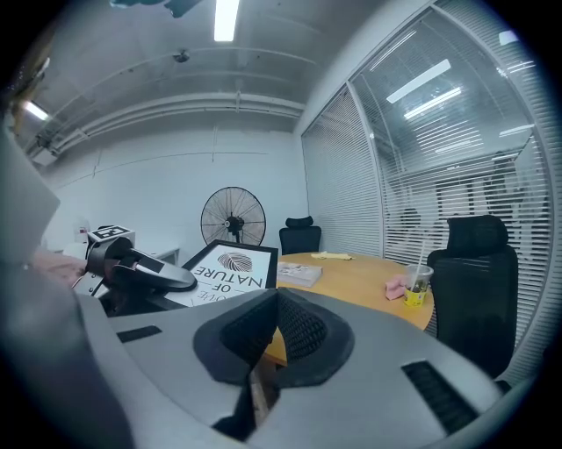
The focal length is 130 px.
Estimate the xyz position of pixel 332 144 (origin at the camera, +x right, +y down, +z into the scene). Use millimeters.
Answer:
(577, -854, 1285)

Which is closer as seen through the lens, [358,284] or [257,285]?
[257,285]

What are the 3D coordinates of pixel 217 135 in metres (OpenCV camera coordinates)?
(-1.011, -1.395, 1.808)

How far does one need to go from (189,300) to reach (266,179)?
6.562 feet

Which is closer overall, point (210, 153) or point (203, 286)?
point (203, 286)

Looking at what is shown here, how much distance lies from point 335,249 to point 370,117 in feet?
4.303

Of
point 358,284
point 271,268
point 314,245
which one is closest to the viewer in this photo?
point 271,268

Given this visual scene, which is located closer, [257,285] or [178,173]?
[257,285]

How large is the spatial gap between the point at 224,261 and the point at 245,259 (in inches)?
1.66

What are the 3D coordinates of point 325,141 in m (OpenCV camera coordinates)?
(0.537, -0.949, 1.387)

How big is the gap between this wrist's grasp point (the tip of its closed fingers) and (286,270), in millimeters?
595

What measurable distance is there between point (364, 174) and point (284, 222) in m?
1.282

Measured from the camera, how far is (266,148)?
2014 mm

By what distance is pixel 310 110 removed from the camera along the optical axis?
154.9 centimetres

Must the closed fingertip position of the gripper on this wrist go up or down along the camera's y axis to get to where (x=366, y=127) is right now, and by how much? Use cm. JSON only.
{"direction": "up", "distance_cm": 82.9}

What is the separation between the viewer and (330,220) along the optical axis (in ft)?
4.693

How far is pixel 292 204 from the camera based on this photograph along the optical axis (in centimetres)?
204.3

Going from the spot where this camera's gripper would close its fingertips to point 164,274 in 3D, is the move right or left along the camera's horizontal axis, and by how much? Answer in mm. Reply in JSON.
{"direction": "left", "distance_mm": 134}

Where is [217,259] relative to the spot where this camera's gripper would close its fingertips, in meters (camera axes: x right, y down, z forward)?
(-0.112, 0.019, 0.128)

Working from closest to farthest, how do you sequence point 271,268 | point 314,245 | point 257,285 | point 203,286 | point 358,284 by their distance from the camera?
point 203,286 < point 257,285 < point 271,268 < point 358,284 < point 314,245

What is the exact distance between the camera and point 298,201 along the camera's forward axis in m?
2.053

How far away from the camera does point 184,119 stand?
5.382 feet

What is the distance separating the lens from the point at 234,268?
0.219 meters

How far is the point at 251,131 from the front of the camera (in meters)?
1.967

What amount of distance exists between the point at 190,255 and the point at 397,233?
232.7 cm

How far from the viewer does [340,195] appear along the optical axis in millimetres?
1264

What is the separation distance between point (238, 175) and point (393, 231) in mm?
1960
